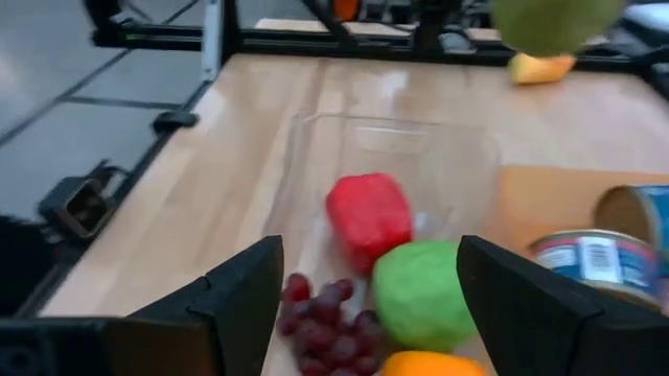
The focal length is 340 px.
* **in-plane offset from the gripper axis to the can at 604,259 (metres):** right 0.162, then down 0.063
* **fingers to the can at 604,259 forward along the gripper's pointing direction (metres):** 0.091
